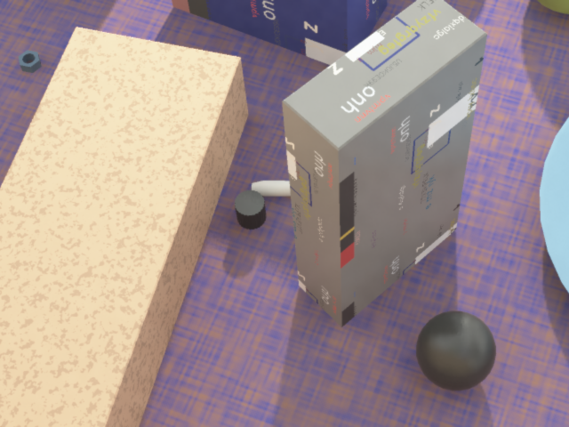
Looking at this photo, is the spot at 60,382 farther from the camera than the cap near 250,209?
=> no
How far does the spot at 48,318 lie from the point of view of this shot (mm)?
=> roughly 575 millimetres
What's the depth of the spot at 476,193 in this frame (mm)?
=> roughly 669 millimetres
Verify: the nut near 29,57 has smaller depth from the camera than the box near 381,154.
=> no
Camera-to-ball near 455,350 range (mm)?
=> roughly 573 millimetres
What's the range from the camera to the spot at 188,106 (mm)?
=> roughly 640 millimetres
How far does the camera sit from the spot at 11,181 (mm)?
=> roughly 620 millimetres
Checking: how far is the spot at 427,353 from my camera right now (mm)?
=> roughly 581 millimetres
